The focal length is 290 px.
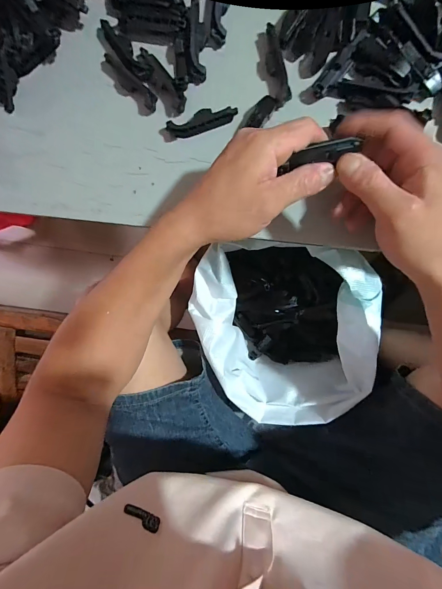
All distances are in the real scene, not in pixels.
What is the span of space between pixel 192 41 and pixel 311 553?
0.482m

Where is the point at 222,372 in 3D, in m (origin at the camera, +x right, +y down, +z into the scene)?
(0.002, 0.120, 0.443)

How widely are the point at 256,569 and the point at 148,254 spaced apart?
0.864 ft

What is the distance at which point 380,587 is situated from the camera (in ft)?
0.689

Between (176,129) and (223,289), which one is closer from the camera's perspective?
(176,129)

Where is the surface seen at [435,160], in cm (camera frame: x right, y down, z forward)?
(15.4, -9.6, 20.7)

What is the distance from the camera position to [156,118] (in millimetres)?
321

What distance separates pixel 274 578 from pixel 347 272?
32.2 cm

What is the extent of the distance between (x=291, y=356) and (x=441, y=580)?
1.116 feet

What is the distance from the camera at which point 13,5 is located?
0.950 ft

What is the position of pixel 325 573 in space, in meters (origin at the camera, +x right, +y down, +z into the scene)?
(0.081, 0.218, 0.226)

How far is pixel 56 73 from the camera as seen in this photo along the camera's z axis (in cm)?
33.4

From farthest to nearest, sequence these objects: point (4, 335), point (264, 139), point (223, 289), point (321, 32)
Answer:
1. point (4, 335)
2. point (223, 289)
3. point (321, 32)
4. point (264, 139)

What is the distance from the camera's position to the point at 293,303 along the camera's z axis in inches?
19.58

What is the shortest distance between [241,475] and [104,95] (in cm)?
52.5

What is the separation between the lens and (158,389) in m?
0.389

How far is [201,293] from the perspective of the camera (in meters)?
0.443

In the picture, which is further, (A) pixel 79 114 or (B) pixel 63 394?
(A) pixel 79 114

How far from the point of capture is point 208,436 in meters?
0.445

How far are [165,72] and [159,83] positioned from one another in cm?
1.3

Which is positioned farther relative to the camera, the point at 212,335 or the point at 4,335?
the point at 4,335

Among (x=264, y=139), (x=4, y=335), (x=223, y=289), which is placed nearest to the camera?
(x=264, y=139)

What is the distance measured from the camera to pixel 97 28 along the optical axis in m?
0.317
